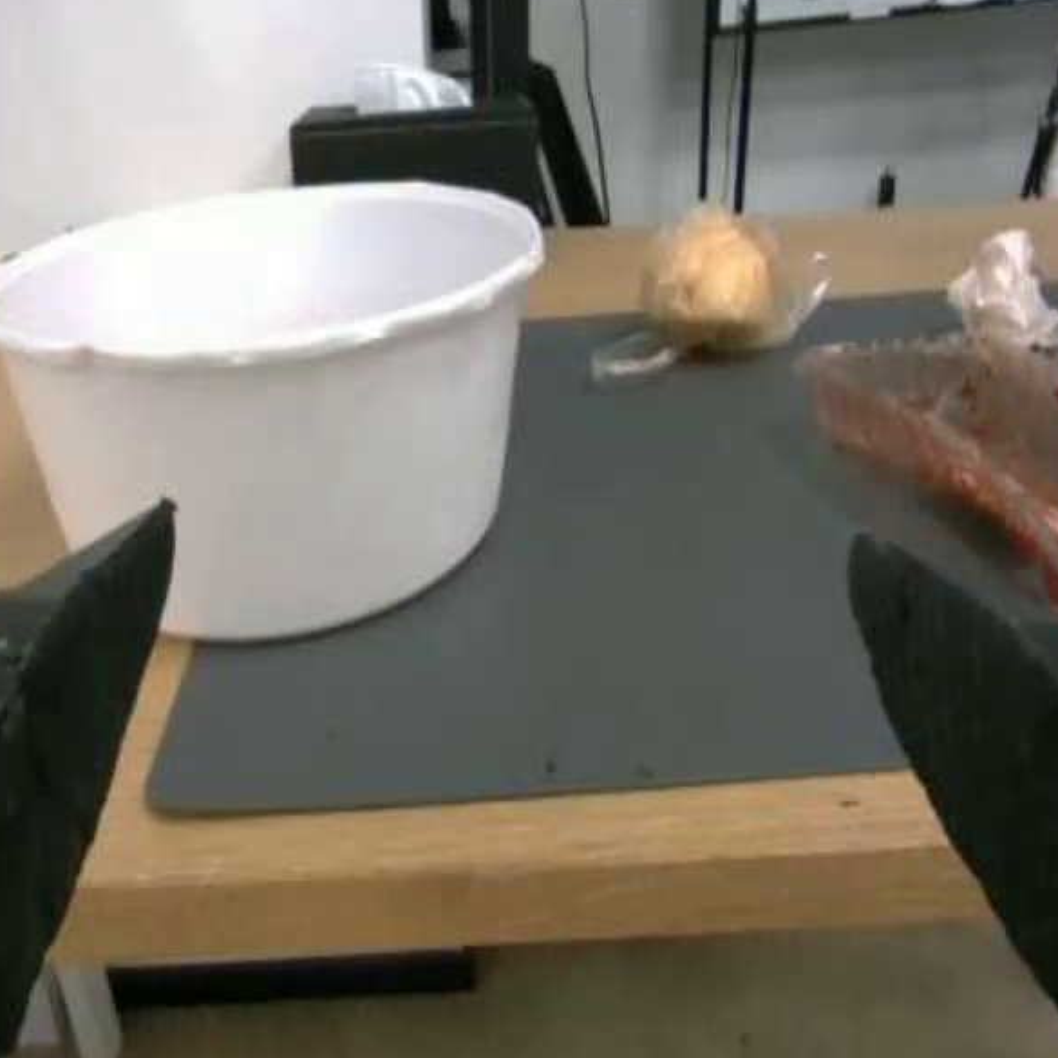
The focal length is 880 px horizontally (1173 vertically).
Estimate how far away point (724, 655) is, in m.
0.30
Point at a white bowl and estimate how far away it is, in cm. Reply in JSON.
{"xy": [281, 362], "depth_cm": 26.9}
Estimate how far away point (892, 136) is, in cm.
298.8
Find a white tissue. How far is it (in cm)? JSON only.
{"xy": [999, 299], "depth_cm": 47.6}
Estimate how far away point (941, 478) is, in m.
0.36
